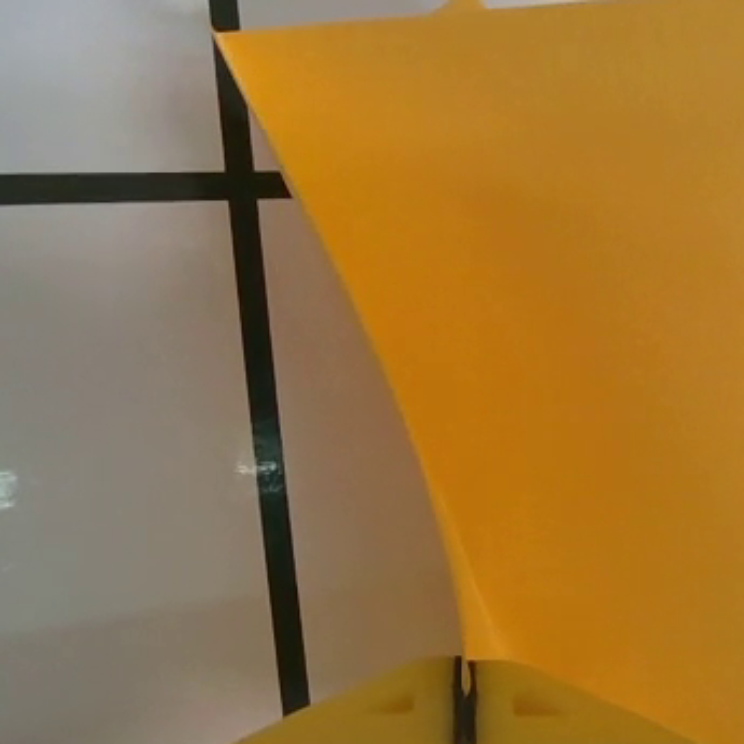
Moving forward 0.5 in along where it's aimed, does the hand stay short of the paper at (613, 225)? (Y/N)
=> Y
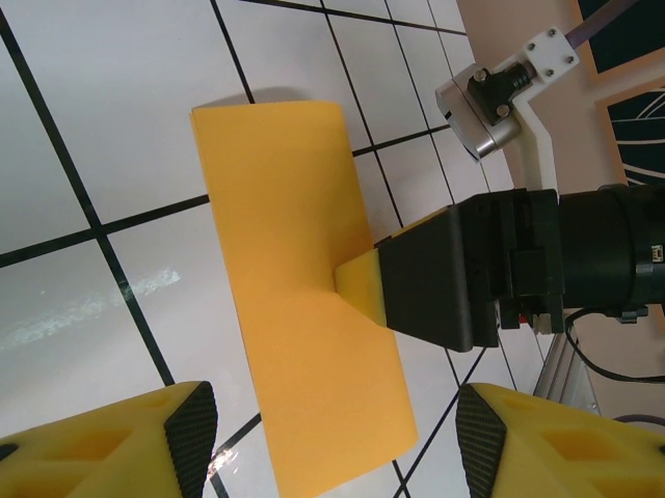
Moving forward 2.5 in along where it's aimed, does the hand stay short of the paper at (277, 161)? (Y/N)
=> Y
